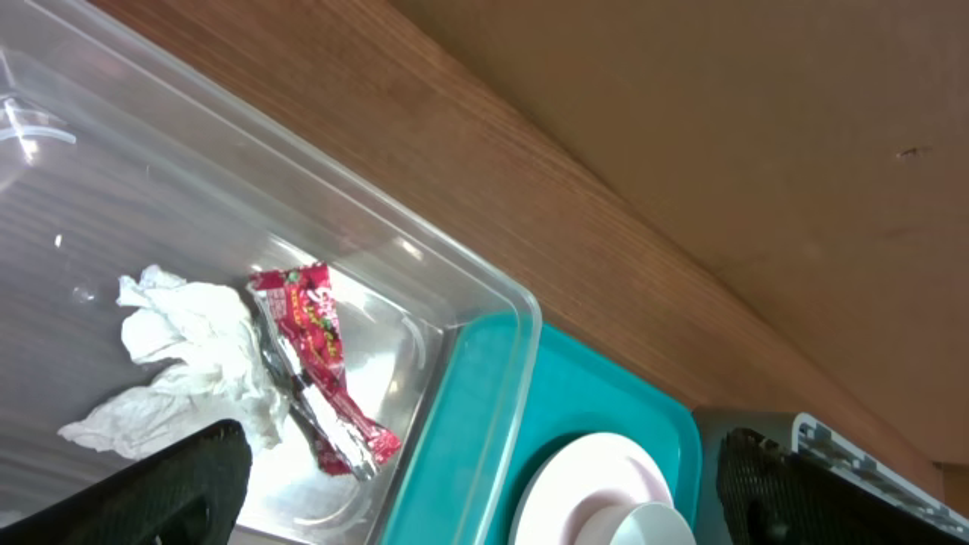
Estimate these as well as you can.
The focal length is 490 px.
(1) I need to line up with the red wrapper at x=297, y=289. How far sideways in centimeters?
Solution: left: 11.3 cm
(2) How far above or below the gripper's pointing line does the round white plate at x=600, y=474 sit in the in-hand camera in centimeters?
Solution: down: 27.0 cm
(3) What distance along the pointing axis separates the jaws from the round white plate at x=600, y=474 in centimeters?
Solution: 23.3 cm
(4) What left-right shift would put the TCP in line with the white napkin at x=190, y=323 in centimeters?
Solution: left: 16.3 cm
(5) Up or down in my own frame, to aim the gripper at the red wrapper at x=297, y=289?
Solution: down
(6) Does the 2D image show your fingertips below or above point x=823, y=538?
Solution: above
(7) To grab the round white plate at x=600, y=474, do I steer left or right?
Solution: right
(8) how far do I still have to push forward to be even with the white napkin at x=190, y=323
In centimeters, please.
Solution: 15.8 cm
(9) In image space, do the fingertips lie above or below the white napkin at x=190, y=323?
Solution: below
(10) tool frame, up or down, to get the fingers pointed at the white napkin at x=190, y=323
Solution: down
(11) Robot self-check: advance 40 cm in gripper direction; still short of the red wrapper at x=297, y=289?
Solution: no
